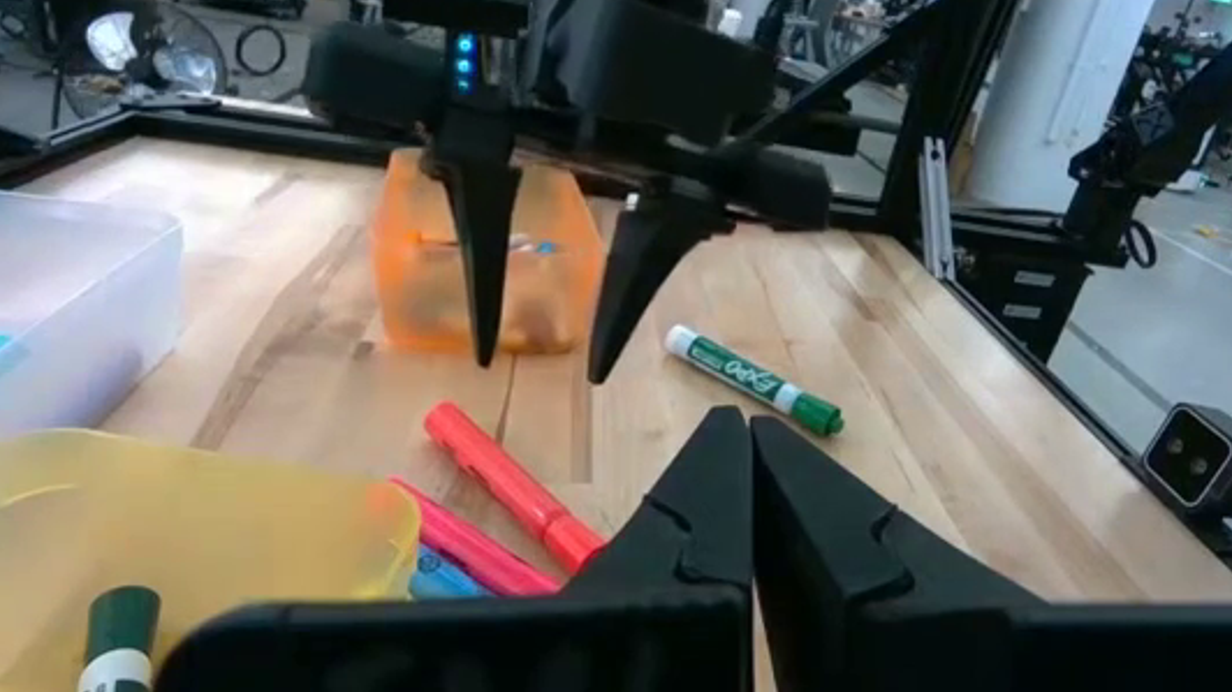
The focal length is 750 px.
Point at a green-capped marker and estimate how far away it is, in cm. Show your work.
Position in the image: (751, 378)
Edge pixels: (667, 335), (841, 428)
Span in the image = √((841 − 667)² + (428 − 335)²) = 197 px
Real span ≈ 12.1 cm
Depth = focal length × real span ÷ span in the image = 750 × 12.1 ÷ 197 = 46.1 cm
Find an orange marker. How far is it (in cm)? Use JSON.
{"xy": [482, 459], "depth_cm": 33.8}
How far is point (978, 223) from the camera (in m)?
0.832
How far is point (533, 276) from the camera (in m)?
0.430
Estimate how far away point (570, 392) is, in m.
0.419
